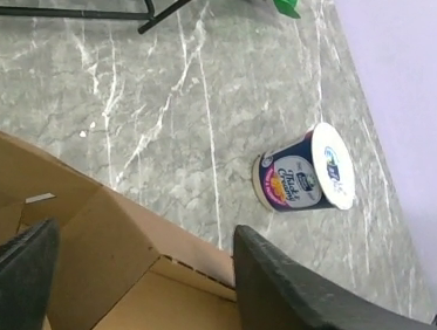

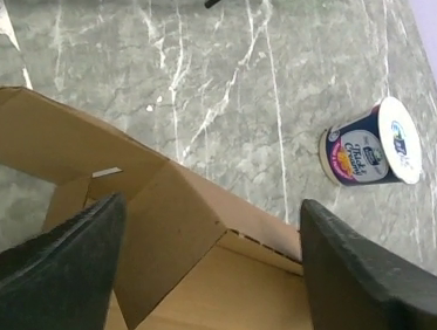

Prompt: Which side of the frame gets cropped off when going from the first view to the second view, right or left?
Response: right

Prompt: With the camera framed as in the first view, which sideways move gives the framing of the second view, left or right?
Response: left

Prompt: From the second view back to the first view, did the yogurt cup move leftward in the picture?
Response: yes

